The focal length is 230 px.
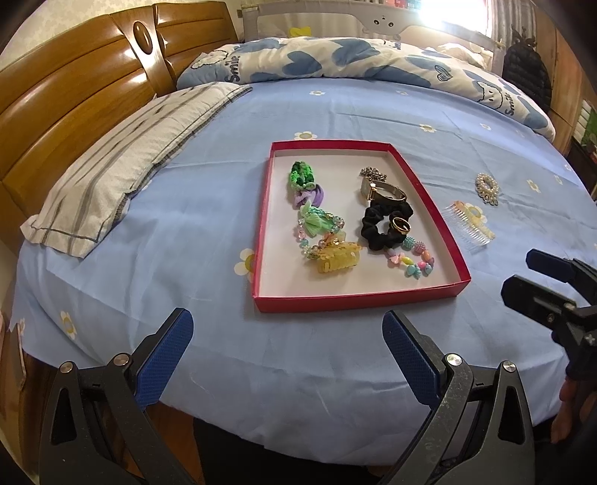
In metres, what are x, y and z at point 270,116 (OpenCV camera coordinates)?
(-0.042, -0.315, 0.497)

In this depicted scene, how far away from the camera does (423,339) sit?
76 mm

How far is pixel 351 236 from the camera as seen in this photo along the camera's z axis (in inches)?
9.95

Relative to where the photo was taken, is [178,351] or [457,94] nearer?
[178,351]

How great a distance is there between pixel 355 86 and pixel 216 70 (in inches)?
20.83

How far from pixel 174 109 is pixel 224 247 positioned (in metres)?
0.48

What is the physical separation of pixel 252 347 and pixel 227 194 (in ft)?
0.73

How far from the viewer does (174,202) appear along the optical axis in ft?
1.06

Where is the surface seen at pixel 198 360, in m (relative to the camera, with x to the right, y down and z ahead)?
(-0.080, 0.102, 0.178)

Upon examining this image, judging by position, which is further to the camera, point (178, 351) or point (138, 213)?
point (138, 213)

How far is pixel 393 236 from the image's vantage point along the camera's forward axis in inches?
8.95

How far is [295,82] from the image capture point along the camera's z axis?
69.1 cm

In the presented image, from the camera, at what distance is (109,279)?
0.23 m

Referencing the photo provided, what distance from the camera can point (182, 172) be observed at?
38.1cm

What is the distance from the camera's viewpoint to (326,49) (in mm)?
636

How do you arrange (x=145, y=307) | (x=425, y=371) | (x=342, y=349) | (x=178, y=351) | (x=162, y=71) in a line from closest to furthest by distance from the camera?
(x=425, y=371)
(x=178, y=351)
(x=342, y=349)
(x=145, y=307)
(x=162, y=71)

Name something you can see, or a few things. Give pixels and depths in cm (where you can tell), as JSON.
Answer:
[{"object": "watch", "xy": [384, 192]}, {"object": "black scrunchie", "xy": [373, 231], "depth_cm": 23.5}, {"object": "striped pillow", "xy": [123, 168], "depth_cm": 33.9}, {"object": "blue-patterned quilt", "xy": [354, 59], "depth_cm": 64.6}, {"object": "clear hair comb", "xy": [473, 224]}, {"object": "wooden headboard", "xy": [75, 97]}]

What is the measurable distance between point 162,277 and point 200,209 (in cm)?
11.4
